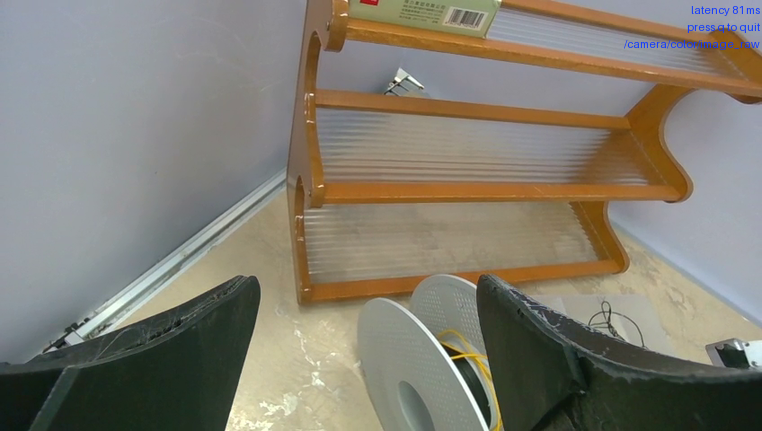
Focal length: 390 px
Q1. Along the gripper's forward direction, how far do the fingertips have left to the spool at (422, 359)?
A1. 0.030m.

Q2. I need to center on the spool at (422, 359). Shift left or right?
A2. Right.

